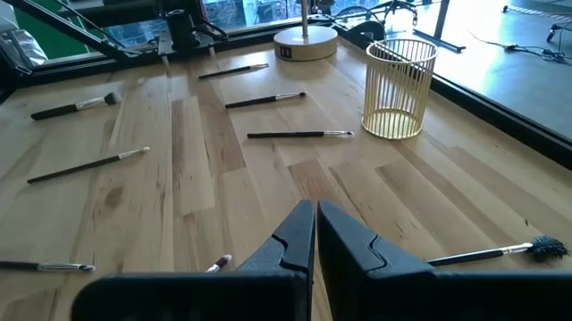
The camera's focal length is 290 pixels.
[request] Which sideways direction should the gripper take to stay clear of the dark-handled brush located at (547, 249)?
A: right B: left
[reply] B
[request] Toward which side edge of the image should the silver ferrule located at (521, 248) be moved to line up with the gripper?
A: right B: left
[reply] B
